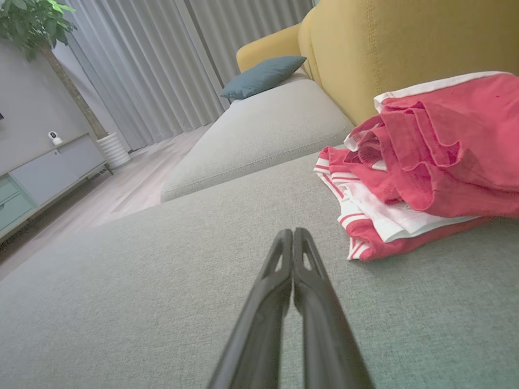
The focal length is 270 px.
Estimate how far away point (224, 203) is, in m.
0.381
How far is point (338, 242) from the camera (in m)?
0.234
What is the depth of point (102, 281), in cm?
31.6
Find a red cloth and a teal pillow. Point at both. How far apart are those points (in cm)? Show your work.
Red cloth: at (487, 149), depth ≈ 18.8 cm
Teal pillow: at (274, 71), depth ≈ 162.8 cm
Gap across the image ≈ 87.9 cm
Depth gap = 162.8 − 18.8 = 144.0 cm
Straight-line distance = √(gap across the image² + depth gap²) = √(87.9² + 144.0²) = 168.7 cm
